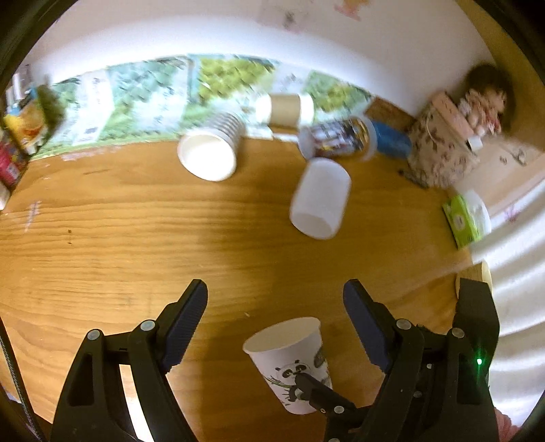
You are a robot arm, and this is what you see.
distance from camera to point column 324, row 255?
25.9 centimetres
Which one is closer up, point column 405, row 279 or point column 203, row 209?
point column 203, row 209
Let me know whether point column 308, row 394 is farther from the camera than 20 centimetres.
no
